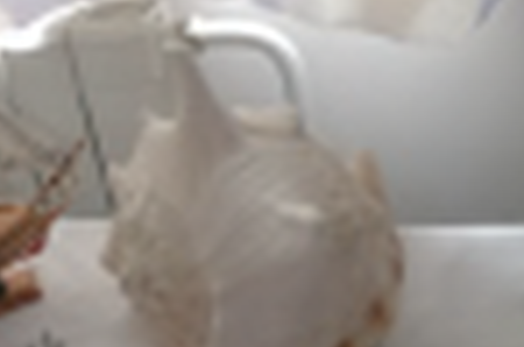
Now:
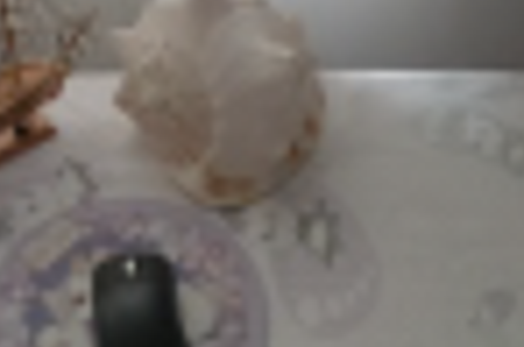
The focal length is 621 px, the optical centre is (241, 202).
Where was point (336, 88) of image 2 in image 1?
[423, 254]
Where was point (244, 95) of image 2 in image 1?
[248, 276]
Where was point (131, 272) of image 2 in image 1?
out of view
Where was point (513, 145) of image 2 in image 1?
out of view
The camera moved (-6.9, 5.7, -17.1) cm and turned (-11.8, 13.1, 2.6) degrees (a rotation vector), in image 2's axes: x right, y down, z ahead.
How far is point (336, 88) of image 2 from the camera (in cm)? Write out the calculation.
Match in image 1: (423, 254)
Lens distortion: too large to triangulate
Depth ≈ 63.9 cm
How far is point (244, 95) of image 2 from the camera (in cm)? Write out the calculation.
Match in image 1: (248, 276)
Lens distortion: small
With the camera's turn undone = (248, 276) rotated by (11.8, -13.1, -2.6) degrees = (104, 150)
Parallax in x = 104 − 244 = -140 px
Pixels from centre = 104 − 241 = -137 px
Depth = (focal length × move right − pixels from centre × move ahead) ÷ parallax = (621 × (-6.9) − (-137) × (-17.1)) ÷ (-140) = (-4284.9 − 2342.7) ÷ (-140) = -6627.6 ÷ (-140) = 47.3 cm
